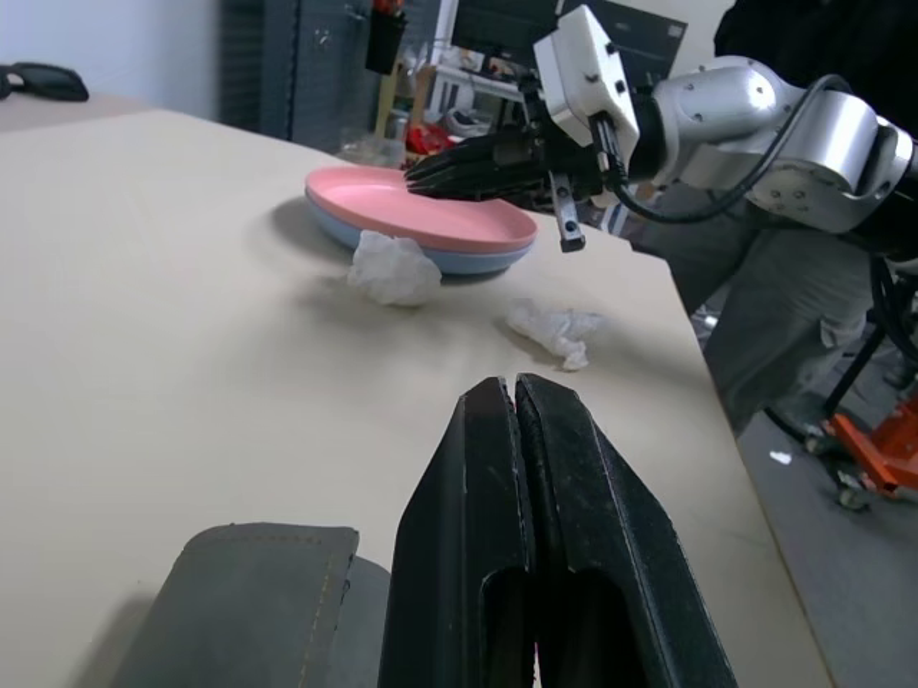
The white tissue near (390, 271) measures 5.7 centimeters across.
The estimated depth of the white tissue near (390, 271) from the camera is 35.6 centimeters.
